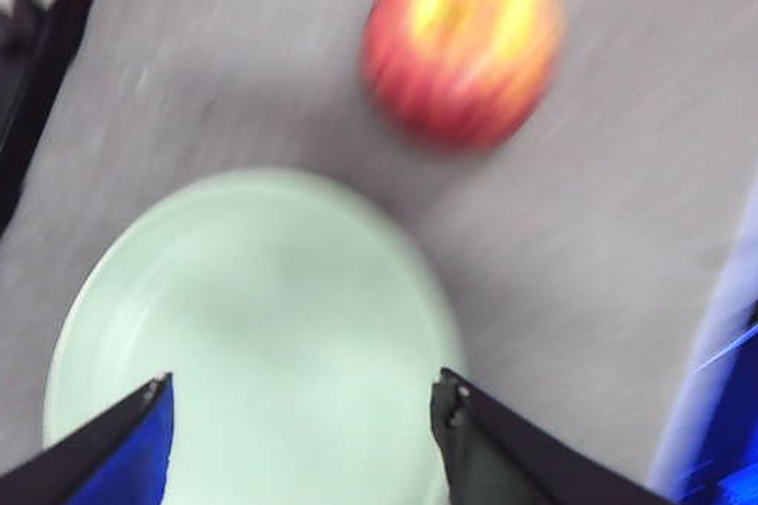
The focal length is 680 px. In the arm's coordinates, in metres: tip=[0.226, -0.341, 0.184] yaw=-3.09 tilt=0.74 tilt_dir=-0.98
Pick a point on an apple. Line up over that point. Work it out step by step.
Apple: pixel (464, 30)
Where the gripper would land: (480, 415)
Offset right in the image ~ 0.020 m, ignoring height (the point only appears left of the landing spot because of the viewpoint)
Offset up in the image ~ 0.126 m
Image right, in the arm's axes = (cos(yaw), sin(yaw)) = (cos(-3.09), sin(-3.09)) = (-0.999, -0.052)
Image up, in the arm's axes = (-sin(yaw), cos(yaw)) = (0.052, -0.999)
Move = offset right * image right + offset up * image up = 0.020 * (-0.999, -0.052) + 0.126 * (0.052, -0.999) = (-0.013, -0.127) m
Target = tip + move = (0.226, -0.341) + (-0.013, -0.127) = (0.213, -0.468) m
Length of the move = sqrt((-0.013)**2 + (-0.127)**2) = 0.128 m
Lined up already (within 0.02 m)? 0.128 >= 0.02, so no
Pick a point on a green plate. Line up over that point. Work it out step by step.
Green plate: pixel (296, 318)
Where the gripper would land: (480, 415)
Offset right in the image ~ -0.080 m
Offset up in the image ~ 0.045 m
Image right, in the arm's axes = (cos(yaw), sin(yaw)) = (cos(-3.09), sin(-3.09)) = (-0.999, -0.052)
Image up, in the arm's axes = (-sin(yaw), cos(yaw)) = (0.052, -0.999)
Move = offset right * image right + offset up * image up = -0.080 * (-0.999, -0.052) + 0.045 * (0.052, -0.999) = (0.082, -0.041) m
Target = tip + move = (0.226, -0.341) + (0.082, -0.041) = (0.308, -0.382) m
Length of the move = sqrt(0.082**2 + (-0.041)**2) = 0.092 m
Lined up already (within 0.02 m)? 0.092 >= 0.02, so no
